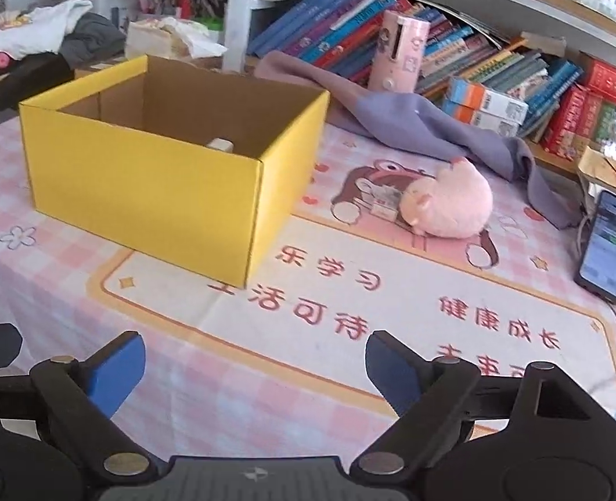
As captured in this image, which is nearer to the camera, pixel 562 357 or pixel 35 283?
pixel 35 283

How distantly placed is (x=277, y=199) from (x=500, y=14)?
0.762 m

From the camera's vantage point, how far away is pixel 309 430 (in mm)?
276

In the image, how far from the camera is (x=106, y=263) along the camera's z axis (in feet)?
1.140

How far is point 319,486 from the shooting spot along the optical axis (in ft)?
0.177

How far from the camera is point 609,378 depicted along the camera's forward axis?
1.152 ft

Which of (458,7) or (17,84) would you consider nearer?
(17,84)

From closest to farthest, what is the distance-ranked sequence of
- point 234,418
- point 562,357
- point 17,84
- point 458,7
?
point 234,418
point 562,357
point 17,84
point 458,7

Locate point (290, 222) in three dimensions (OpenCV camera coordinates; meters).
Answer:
(-0.019, -0.029, 0.452)

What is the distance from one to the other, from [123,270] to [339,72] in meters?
0.632

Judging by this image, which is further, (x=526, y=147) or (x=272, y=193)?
(x=526, y=147)

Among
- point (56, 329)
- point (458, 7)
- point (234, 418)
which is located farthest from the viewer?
point (458, 7)

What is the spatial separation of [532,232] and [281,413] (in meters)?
0.451

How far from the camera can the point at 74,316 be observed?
0.307 metres

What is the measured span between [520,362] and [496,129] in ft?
1.672

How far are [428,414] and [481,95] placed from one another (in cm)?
74.6

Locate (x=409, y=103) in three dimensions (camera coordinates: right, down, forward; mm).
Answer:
(167, -232, 658)

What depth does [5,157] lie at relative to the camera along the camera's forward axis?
44.9cm

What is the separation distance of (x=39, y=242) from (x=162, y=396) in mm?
186

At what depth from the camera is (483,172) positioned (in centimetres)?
67.8

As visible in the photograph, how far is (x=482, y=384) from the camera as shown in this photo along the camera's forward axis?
0.087 metres

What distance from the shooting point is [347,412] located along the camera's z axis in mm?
286

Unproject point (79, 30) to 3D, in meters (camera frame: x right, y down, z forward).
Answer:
(-0.467, -0.463, 0.730)
